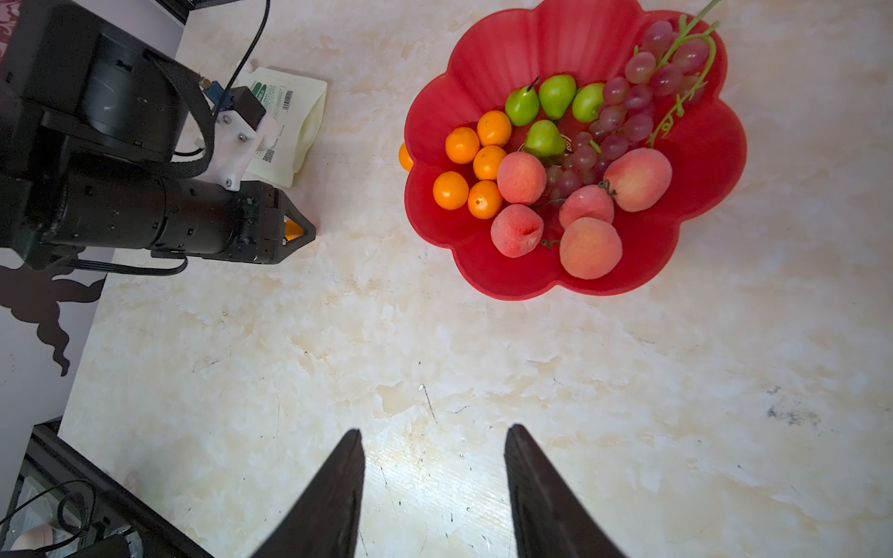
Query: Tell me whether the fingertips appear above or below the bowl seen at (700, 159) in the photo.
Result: below
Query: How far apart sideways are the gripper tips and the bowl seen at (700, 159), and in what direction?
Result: right 19.2 centimeters
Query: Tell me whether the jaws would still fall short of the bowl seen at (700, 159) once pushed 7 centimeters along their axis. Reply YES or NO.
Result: YES
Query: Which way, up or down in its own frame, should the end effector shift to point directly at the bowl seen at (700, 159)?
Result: up
